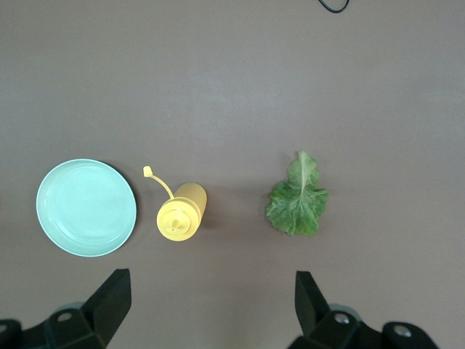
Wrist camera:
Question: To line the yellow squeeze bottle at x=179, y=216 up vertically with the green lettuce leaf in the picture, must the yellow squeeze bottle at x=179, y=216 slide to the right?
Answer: Yes.

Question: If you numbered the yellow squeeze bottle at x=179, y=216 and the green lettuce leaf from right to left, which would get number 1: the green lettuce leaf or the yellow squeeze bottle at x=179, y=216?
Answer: The green lettuce leaf.

